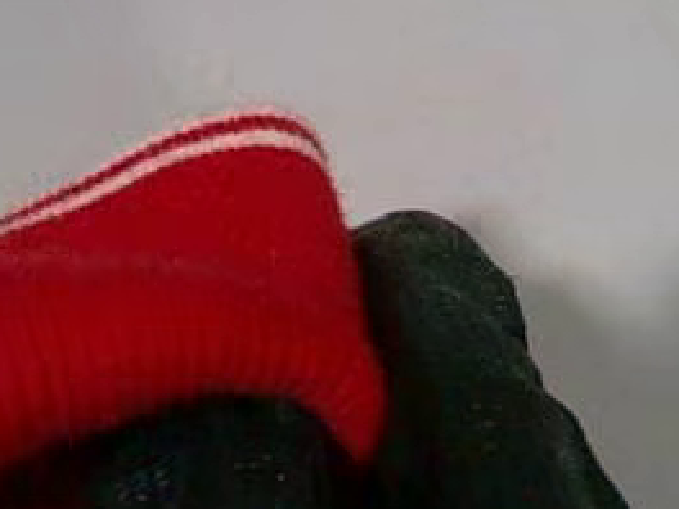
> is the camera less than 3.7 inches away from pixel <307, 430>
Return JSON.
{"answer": true}
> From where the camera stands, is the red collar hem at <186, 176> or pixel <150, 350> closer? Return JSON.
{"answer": "pixel <150, 350>"}
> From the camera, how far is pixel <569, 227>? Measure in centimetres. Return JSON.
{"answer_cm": 16.7}
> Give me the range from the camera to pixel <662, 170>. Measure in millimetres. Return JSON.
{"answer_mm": 171}
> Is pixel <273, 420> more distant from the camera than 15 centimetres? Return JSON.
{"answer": false}
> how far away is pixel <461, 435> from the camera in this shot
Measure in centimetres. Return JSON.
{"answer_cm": 6.6}
